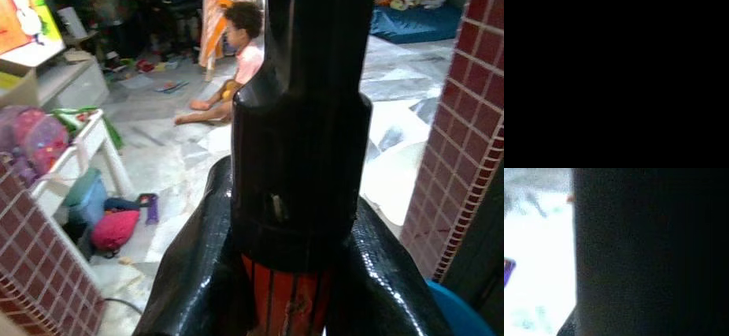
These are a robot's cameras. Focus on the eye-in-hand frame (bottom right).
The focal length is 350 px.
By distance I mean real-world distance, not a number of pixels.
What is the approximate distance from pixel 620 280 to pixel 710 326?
1.8 cm

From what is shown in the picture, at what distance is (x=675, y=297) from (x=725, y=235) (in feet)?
0.050

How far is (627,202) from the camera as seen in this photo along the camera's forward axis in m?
0.057

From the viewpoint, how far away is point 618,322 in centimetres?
6.9

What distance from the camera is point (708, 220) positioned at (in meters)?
0.050

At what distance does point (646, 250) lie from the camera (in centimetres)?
5.9

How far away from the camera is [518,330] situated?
3.702 ft

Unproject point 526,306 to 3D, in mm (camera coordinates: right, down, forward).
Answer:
(-312, 187, 1219)

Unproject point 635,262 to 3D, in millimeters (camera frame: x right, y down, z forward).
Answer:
(3, 2, 61)

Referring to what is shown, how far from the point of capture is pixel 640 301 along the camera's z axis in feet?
0.212

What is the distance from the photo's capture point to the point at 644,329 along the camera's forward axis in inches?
2.54

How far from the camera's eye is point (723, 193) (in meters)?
0.047

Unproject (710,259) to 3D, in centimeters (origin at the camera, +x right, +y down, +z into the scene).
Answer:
(1.4, 0.1, 5.4)

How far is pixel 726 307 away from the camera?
58mm
